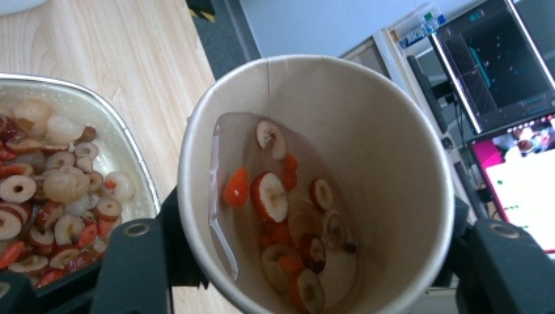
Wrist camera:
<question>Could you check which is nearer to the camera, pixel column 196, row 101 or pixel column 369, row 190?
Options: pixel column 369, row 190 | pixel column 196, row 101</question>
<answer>pixel column 369, row 190</answer>
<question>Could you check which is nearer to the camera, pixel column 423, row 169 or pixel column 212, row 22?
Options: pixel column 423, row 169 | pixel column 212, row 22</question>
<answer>pixel column 423, row 169</answer>
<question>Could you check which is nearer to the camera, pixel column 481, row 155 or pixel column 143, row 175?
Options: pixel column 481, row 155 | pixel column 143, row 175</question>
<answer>pixel column 143, row 175</answer>
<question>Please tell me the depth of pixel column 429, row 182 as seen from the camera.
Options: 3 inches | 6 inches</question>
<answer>3 inches</answer>
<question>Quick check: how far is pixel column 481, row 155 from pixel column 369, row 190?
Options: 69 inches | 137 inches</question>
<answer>69 inches</answer>
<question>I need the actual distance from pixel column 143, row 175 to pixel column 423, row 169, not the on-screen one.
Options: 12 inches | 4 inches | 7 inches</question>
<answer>7 inches</answer>
